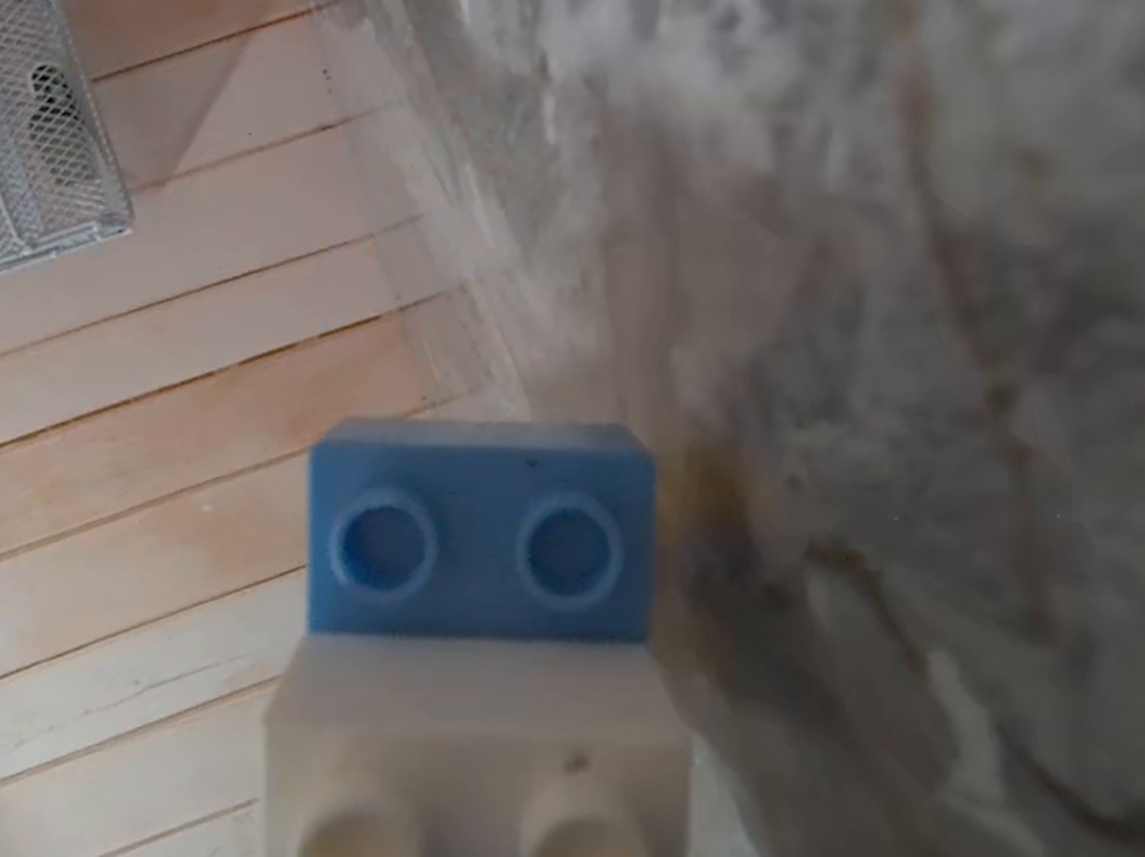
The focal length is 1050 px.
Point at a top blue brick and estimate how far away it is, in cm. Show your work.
Pixel: (473, 528)
Endpoints: (308, 526), (652, 535)
Size in pixels = sqrt((652 - 308)**2 + (535 - 526)**2) = 344 px
Actual size ~ 3.1 cm
Depth = focal length * actual size / size in pixels = 1050 * 3.1 / 344 = 9.5 cm
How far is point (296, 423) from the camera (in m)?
0.693
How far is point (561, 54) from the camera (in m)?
0.107
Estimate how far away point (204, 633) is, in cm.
70.6
